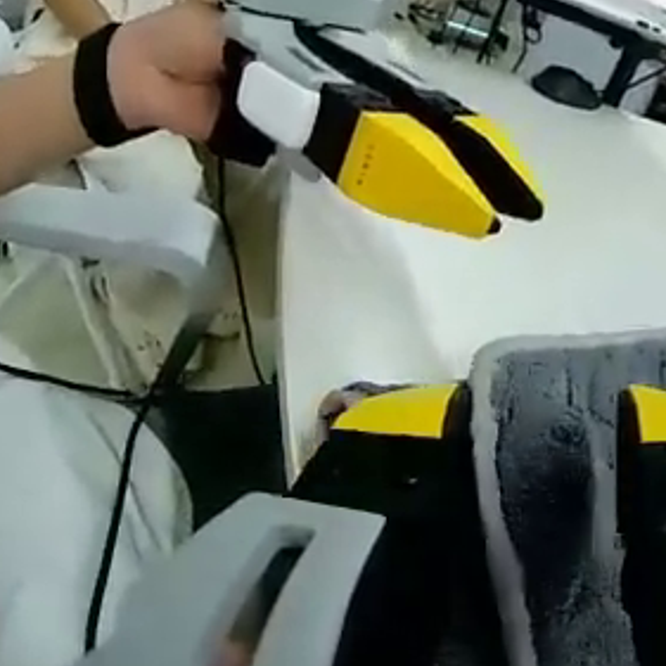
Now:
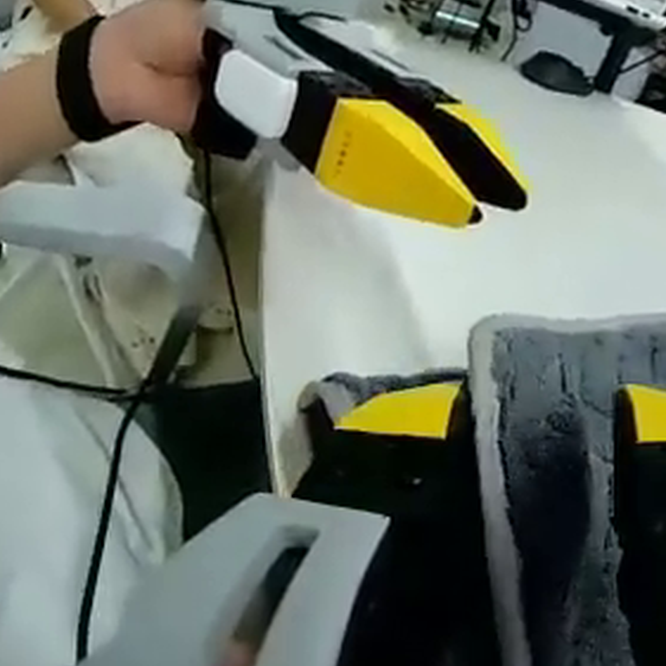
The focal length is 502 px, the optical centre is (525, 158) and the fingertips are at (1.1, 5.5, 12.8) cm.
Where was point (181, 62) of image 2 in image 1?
[200, 71]
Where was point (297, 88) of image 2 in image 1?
[320, 100]
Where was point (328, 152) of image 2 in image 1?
[351, 164]
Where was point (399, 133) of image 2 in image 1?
[420, 145]
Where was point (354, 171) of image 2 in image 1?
[376, 182]
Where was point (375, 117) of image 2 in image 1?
[397, 129]
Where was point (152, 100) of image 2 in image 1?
[169, 107]
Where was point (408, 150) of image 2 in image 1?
[429, 162]
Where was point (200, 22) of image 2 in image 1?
[220, 32]
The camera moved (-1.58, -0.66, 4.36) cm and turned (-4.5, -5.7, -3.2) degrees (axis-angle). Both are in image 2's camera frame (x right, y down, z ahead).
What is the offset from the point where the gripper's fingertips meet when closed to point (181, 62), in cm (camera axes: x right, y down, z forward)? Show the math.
Match in image 1: (200, 71)
Lens distortion: too large to triangulate
Estimated depth ≈ 16.2 cm
Right of the camera ≈ -13.7 cm
Down from the camera ≈ -3.8 cm
Offset = (right, down, depth) − fingertips = (-13.7, -3.8, 16.2) − (1.1, 5.5, 12.8) = (-14.8, -9.3, 3.4) cm
Would closing now pinch that exact spot? no
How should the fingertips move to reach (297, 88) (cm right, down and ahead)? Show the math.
Match in image 1: (320, 100)
Lens distortion: too large to triangulate
Estimated depth ≈ 13.9 cm
Right of the camera ≈ -6.9 cm
Down from the camera ≈ -2.1 cm
Offset = (right, down, depth) − fingertips = (-6.9, -2.1, 13.9) − (1.1, 5.5, 12.8) = (-8.0, -7.6, 1.1) cm
Would closing now pinch that exact spot? no
